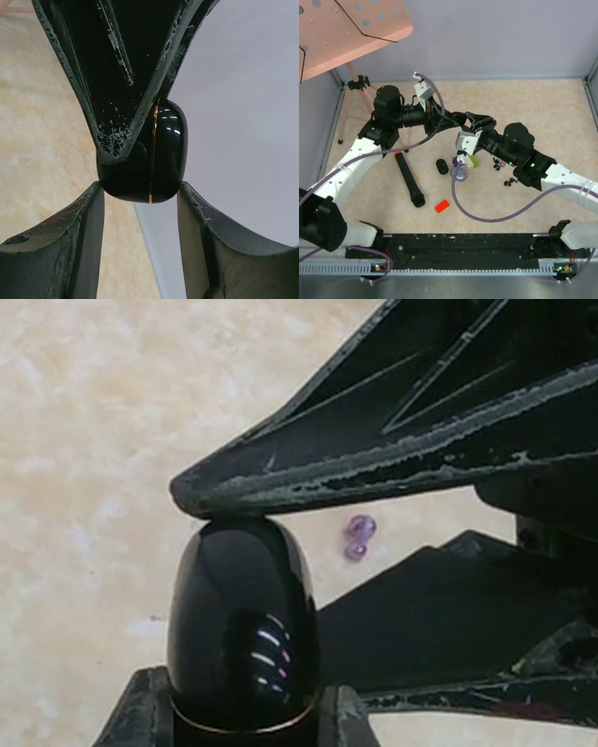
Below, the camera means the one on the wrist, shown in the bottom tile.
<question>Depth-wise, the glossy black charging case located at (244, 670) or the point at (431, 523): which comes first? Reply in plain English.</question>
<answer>The glossy black charging case located at (244, 670), by the look of it.</answer>
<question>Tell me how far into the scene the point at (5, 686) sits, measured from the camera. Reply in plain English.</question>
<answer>About 447 mm.</answer>
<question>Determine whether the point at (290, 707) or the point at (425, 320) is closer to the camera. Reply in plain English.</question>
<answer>Looks like the point at (290, 707).</answer>
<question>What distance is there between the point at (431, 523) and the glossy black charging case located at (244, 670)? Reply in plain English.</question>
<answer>They're about 496 mm apart.</answer>
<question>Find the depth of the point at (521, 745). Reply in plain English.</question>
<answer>Somewhere near 506 mm.</answer>
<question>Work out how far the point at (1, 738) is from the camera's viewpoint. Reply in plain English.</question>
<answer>Approximately 428 mm.</answer>
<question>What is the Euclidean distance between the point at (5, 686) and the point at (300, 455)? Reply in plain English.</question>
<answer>Best guess: 348 mm.</answer>
